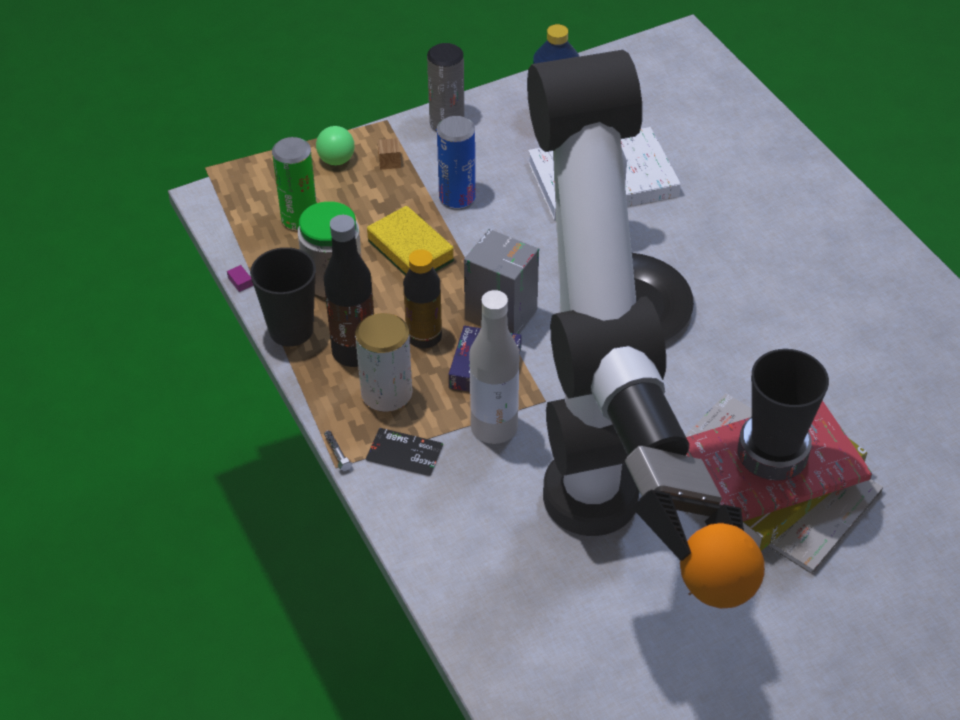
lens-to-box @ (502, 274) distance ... 2.03 meters
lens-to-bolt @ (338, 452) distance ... 1.97 meters
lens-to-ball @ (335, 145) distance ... 2.30 meters
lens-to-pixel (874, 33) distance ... 3.73 meters
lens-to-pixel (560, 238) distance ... 1.68 meters
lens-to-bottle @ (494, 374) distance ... 1.89 meters
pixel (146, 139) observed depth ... 3.49 meters
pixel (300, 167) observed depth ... 2.16 meters
